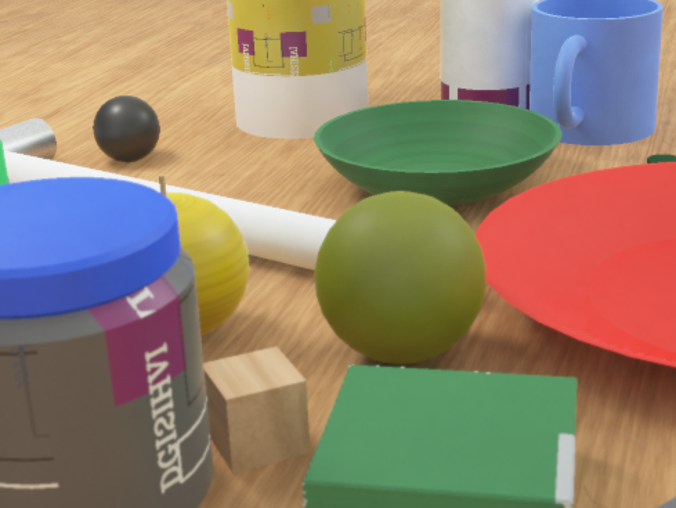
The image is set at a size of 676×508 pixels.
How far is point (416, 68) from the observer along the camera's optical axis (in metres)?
0.91

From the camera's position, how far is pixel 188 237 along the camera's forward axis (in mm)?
467

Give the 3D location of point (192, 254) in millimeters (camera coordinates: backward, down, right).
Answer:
(-466, 0, -56)

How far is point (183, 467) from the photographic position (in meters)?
0.36

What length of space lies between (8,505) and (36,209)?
88 millimetres

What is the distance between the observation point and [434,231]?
0.44 m

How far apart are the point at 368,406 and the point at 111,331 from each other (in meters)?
0.09

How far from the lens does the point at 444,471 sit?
0.35 m

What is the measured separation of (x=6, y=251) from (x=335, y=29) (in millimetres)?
435

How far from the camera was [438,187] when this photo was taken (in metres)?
0.60

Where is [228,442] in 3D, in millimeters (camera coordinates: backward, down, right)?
(-400, 63, -37)

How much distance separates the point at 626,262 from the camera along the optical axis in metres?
0.54

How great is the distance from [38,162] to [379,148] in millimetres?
191

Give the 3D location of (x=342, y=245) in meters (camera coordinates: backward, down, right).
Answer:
(-0.444, -0.003, 0.002)

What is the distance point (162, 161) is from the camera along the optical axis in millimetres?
723

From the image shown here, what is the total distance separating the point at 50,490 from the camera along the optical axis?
34.1 cm

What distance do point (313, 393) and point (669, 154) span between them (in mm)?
336
